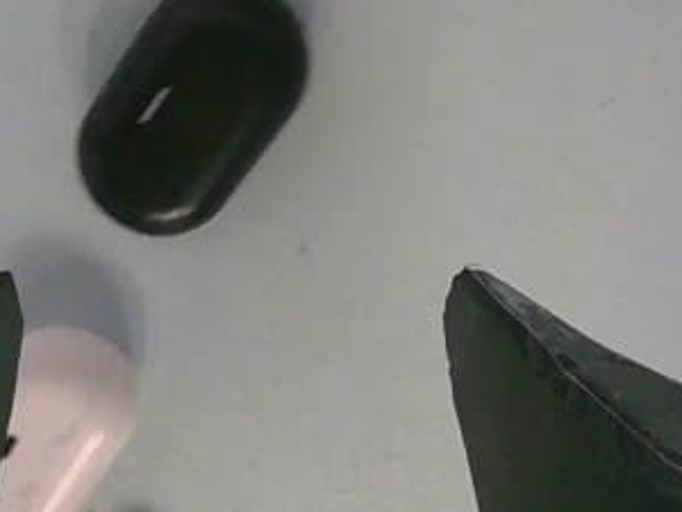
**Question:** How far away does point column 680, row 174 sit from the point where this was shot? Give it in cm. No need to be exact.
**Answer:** Roughly 24cm.

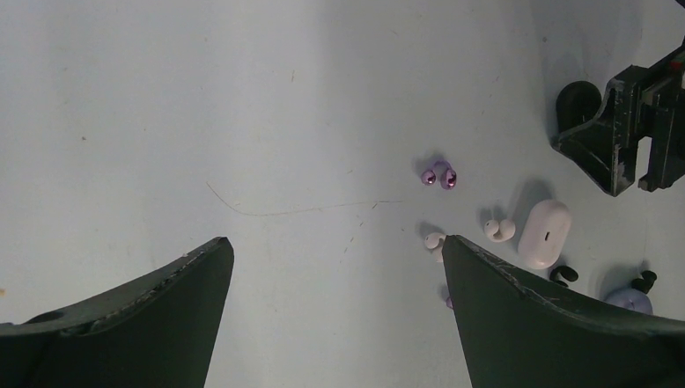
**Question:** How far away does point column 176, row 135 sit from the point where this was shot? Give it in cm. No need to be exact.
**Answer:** Roughly 29cm.

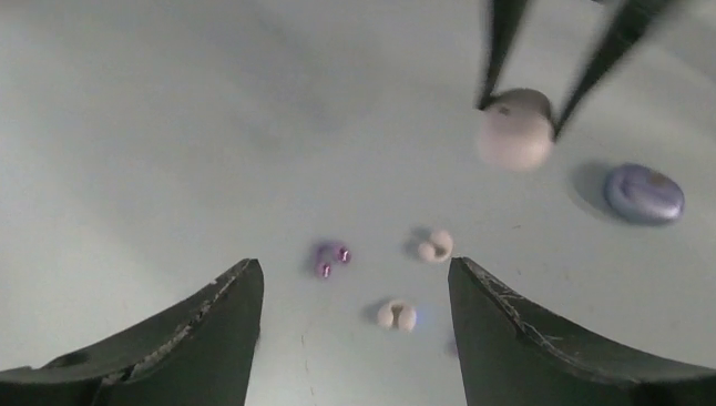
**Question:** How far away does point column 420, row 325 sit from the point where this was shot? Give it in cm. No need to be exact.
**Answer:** Roughly 35cm.

